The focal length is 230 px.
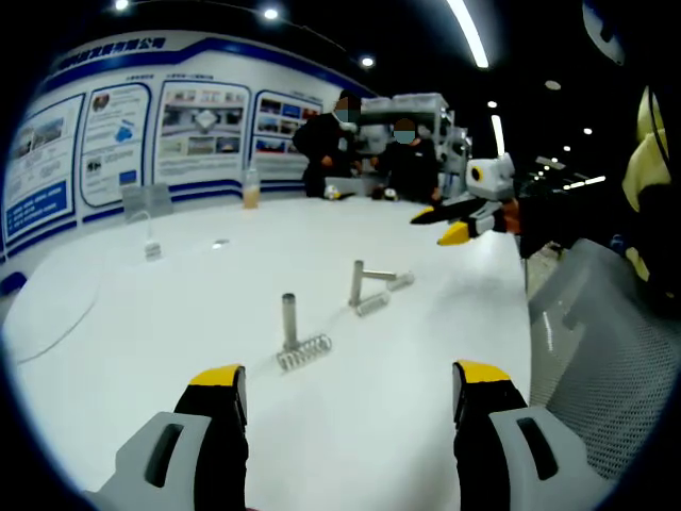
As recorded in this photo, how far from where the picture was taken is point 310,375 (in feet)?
0.571

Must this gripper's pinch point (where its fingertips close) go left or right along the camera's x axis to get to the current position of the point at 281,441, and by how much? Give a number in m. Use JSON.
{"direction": "left", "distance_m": 0.046}

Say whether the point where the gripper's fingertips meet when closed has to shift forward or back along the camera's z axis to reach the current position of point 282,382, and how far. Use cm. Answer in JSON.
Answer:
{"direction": "forward", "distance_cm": 4.6}

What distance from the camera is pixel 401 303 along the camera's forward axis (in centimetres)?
29.7

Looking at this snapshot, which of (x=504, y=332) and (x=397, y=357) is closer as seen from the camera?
(x=397, y=357)

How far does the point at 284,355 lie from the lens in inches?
7.14

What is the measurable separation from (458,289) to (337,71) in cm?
335.1

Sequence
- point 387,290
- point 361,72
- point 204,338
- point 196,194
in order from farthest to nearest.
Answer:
point 361,72
point 196,194
point 387,290
point 204,338

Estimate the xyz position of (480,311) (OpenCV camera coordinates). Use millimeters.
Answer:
(200, 74, 286)

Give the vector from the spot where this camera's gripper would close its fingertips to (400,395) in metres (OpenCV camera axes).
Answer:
(0.042, 0.052, 0.044)

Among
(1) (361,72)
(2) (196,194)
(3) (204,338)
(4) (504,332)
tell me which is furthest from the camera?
(1) (361,72)

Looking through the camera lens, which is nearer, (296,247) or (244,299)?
(244,299)

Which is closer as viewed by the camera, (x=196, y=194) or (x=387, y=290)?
(x=387, y=290)

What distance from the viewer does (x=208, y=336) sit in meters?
0.194

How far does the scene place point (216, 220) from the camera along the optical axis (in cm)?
66.0

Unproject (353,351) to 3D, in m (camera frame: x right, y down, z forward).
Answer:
(0.008, 0.087, 0.206)

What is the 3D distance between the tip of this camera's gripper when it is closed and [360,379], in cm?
7.3

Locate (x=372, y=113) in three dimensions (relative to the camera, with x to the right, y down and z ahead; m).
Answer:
(0.347, -1.867, 2.394)

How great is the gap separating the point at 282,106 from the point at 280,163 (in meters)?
0.679

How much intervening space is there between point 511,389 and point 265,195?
2.560m

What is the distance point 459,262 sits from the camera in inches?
19.03

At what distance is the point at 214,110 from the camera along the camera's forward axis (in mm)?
1494

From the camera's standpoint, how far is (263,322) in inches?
9.18

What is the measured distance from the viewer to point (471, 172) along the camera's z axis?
12.22 inches

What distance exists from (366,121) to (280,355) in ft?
11.032

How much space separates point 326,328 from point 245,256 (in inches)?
9.94

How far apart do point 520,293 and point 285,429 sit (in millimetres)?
458
